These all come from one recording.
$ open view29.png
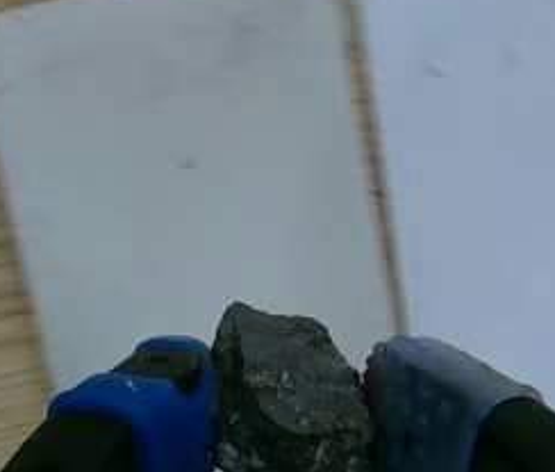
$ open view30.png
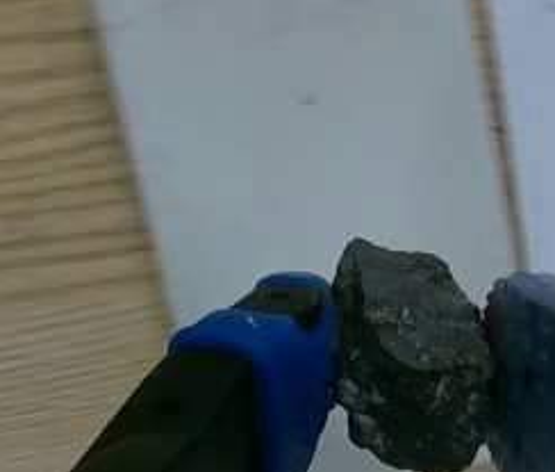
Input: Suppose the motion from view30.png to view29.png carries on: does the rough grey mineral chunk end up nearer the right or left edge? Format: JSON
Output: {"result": "left"}
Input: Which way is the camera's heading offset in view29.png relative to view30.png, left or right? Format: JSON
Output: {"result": "right"}
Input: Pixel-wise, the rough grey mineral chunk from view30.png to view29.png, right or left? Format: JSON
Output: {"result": "left"}
